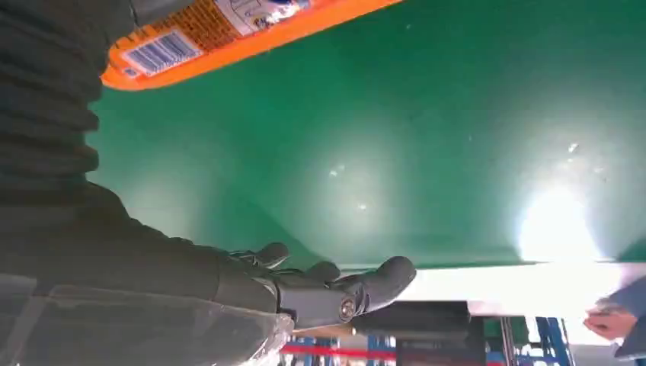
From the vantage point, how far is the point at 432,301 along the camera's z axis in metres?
0.689

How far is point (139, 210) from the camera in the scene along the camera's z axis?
46.0 centimetres

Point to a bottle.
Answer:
[228, 38]

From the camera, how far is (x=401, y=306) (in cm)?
70.0

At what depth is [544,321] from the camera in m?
2.170

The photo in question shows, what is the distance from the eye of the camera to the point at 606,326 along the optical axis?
826 millimetres

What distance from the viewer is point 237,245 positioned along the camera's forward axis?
0.571 m

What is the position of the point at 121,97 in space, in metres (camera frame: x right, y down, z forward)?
(-0.153, -0.067, 0.248)

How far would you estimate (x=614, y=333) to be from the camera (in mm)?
823

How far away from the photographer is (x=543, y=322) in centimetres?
217.3

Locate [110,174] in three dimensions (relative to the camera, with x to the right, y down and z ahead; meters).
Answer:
(-0.238, -0.012, 0.367)
